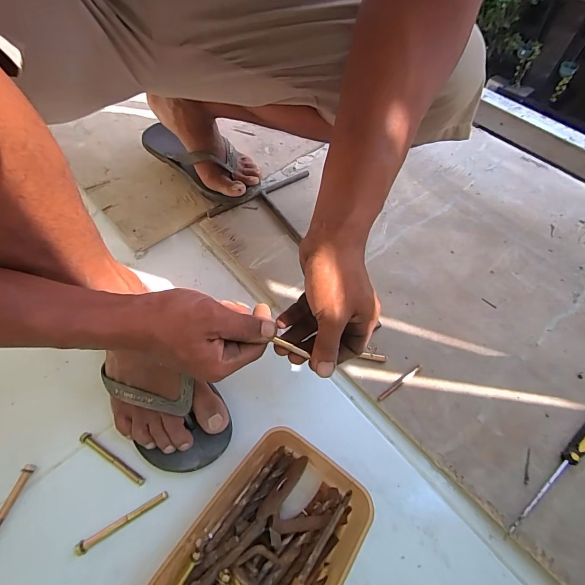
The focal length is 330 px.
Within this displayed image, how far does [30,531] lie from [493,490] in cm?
47.7

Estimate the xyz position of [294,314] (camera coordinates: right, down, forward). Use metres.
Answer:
(0.002, 0.022, 0.336)

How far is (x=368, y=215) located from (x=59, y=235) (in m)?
0.24

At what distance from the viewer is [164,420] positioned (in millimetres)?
355

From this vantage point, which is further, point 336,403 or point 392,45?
point 336,403

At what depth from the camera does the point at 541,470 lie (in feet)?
1.17

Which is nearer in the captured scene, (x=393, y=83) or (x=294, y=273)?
(x=393, y=83)

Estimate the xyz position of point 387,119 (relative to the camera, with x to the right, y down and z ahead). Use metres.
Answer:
(0.074, -0.136, 0.261)

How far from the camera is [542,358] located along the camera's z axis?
0.42 metres

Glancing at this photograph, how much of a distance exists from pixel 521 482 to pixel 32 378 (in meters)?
0.58

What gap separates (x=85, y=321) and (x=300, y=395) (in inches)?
10.08

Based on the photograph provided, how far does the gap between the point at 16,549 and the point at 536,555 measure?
0.51 metres

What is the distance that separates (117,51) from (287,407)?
1.380 feet

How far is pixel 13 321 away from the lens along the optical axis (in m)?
0.21

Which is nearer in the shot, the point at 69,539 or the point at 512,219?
the point at 69,539

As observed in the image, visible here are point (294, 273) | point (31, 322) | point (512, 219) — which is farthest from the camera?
point (512, 219)

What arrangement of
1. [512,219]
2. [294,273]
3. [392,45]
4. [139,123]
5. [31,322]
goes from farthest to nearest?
[139,123], [512,219], [294,273], [392,45], [31,322]

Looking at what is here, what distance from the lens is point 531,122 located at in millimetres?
490

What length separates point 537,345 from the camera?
43.0 cm

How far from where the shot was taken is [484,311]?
46.2 centimetres

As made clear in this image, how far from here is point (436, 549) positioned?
1.077 feet

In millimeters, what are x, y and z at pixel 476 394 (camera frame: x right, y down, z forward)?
(223, 123, 402)

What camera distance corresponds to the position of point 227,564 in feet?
0.98
